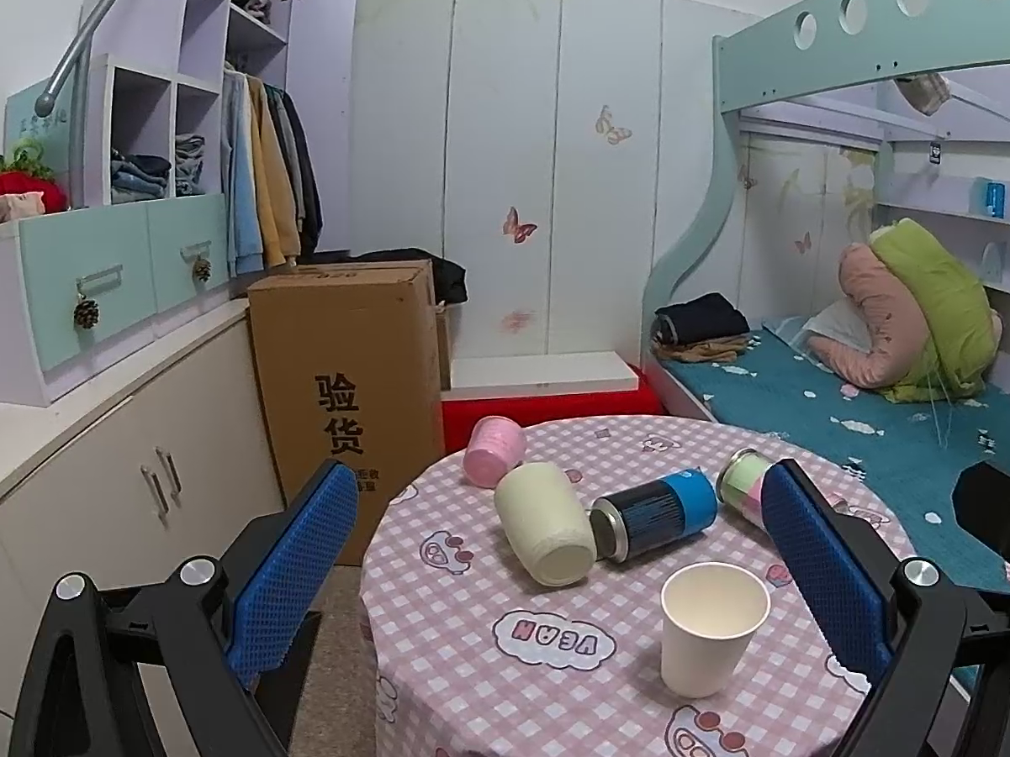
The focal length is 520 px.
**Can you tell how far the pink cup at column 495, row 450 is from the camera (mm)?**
564

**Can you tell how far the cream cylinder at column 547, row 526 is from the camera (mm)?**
407

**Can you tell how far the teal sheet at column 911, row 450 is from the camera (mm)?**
1103

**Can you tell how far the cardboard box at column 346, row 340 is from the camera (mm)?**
1140

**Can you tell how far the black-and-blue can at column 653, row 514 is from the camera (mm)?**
436

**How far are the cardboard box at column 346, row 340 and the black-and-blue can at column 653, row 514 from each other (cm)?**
92

